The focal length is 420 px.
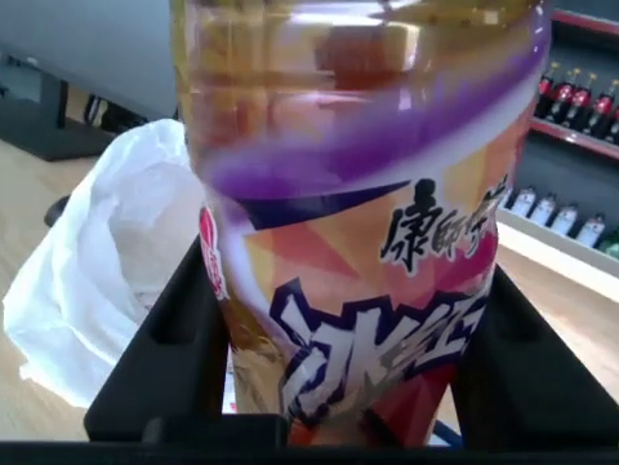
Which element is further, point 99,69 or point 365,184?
point 99,69

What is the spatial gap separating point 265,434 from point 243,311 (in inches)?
0.95

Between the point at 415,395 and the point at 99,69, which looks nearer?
the point at 415,395

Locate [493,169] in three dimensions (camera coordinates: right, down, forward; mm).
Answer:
(29, -10, 67)

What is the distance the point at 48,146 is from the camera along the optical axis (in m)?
0.655

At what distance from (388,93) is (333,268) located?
28mm

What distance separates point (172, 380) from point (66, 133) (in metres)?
0.801

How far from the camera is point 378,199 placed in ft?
0.208

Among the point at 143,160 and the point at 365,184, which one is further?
the point at 143,160

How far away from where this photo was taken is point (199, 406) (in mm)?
71

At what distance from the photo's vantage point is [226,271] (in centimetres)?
7.7

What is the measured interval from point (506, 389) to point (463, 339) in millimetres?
13

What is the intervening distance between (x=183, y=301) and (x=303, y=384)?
3.2 centimetres

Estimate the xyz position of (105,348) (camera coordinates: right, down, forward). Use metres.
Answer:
(-0.148, 0.084, 0.299)

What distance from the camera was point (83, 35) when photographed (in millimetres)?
671

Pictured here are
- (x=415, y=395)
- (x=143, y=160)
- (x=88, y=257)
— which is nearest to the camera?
(x=415, y=395)

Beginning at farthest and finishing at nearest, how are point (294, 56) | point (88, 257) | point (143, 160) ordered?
point (143, 160) → point (88, 257) → point (294, 56)

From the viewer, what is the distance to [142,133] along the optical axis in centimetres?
40.1

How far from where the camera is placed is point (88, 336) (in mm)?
301

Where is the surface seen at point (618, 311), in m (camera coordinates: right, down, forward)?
(0.338, 0.087, 0.466)

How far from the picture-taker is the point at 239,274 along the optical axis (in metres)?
0.075

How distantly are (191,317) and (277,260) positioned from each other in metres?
0.030

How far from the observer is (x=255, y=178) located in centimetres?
6.4
